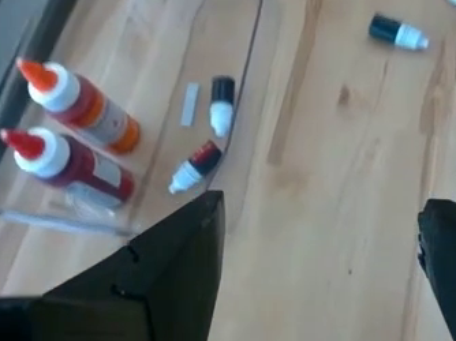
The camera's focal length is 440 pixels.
<question>width of the red-capped bottle located at (53,157)?</question>
<answer>It's about 3.2 centimetres across.</answer>
<question>Can the hand, opened 1 centimetre, get around the orange-capped dropper bottle located at (71,98)?</question>
<answer>No.</answer>
<question>How far away from the viewer does the orange-capped dropper bottle located at (71,98) sit?</question>
<answer>Maybe 29.1 centimetres.</answer>
